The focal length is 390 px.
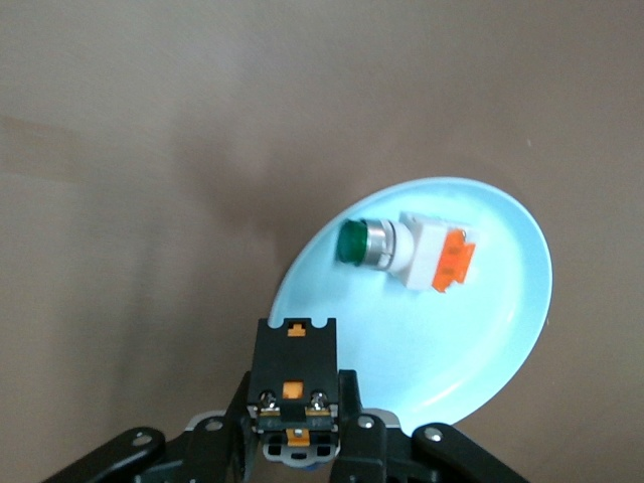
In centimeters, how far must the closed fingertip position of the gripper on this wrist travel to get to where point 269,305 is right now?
6.8

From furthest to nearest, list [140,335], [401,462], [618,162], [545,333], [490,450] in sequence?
[490,450], [545,333], [618,162], [140,335], [401,462]

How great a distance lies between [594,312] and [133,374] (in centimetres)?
32.2

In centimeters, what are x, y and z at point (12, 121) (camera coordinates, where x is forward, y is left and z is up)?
(16.1, 13.0, 5.2)

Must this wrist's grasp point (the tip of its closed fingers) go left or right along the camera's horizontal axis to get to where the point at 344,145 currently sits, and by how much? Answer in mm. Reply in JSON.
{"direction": "right", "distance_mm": 20}

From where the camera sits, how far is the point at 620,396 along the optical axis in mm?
342

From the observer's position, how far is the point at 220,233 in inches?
7.89

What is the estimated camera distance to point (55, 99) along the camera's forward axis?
16.2 cm

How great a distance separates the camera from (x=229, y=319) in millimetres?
219

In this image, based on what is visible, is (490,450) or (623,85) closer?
(623,85)

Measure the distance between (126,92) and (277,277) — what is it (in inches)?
4.50

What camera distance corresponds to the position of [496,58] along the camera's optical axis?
0.203m

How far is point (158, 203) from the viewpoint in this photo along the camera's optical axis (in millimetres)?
187

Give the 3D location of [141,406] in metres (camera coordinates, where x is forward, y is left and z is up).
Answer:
(0.226, 0.107, -0.094)

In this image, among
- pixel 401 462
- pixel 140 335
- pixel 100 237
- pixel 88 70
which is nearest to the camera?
pixel 401 462

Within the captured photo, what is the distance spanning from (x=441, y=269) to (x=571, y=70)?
0.135m

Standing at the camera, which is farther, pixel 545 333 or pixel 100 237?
pixel 545 333

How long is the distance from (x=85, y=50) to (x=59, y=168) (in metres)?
0.051

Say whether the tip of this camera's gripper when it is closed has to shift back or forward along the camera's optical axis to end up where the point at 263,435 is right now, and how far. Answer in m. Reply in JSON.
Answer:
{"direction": "back", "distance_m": 0.036}

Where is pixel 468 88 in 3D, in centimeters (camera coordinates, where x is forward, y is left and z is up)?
(20.5, -7.6, 8.4)

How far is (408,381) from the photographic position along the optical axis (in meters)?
0.266

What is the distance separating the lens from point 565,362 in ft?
1.004

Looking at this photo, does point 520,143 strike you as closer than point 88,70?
No

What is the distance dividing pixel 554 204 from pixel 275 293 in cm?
18.5

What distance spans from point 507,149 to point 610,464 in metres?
0.355

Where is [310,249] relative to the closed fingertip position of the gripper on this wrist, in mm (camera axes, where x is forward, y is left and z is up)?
(42, -2, 61)

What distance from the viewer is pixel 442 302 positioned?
249 mm
